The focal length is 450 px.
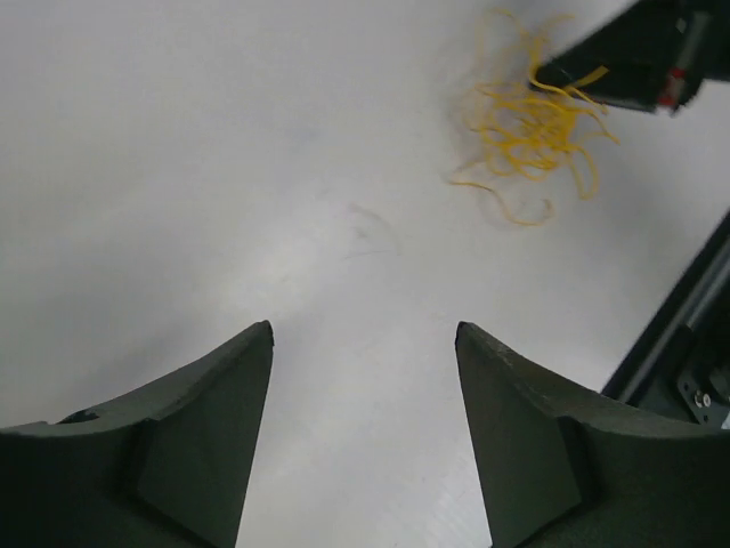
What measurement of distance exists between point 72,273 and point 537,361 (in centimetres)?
31.6

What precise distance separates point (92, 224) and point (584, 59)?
0.315 metres

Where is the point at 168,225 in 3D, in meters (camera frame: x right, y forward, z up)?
(-0.109, 0.244, 0.030)

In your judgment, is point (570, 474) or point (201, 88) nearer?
point (570, 474)

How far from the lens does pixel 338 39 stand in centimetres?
29.1

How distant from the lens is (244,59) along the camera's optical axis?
10.45 inches

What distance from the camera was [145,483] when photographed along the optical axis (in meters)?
0.066

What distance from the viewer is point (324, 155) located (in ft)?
0.930

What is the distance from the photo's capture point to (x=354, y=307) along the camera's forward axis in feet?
0.940

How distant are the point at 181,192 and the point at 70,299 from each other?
7.9 centimetres

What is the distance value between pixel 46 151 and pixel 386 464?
262 millimetres

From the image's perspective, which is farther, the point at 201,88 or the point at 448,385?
the point at 448,385

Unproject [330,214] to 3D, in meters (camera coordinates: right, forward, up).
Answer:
(-0.024, 0.283, 0.042)

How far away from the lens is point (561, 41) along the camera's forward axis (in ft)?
1.235

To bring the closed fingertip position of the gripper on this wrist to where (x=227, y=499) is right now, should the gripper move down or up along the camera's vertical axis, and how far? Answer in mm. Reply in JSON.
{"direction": "down", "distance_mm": 34}

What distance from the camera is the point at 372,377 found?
0.289m

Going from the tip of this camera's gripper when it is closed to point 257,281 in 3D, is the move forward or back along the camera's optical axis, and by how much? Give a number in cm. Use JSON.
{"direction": "forward", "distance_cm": 11.3}

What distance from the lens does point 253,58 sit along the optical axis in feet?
0.879

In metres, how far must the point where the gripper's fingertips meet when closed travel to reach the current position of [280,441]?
0.146

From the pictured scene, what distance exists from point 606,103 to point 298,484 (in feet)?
1.035

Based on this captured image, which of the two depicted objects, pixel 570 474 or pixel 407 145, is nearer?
pixel 570 474

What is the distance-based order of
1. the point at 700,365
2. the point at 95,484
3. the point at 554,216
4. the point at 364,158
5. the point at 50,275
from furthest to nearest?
1. the point at 700,365
2. the point at 554,216
3. the point at 364,158
4. the point at 50,275
5. the point at 95,484

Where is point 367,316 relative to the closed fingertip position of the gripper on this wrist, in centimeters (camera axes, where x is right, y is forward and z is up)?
(0.2, 14.1, -0.6)

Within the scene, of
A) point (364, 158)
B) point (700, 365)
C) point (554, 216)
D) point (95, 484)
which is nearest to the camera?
point (95, 484)

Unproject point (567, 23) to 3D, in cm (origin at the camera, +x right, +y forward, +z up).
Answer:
(17.2, 38.1, 22.1)

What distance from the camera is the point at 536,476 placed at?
0.080m

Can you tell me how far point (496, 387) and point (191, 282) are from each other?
19.3 cm
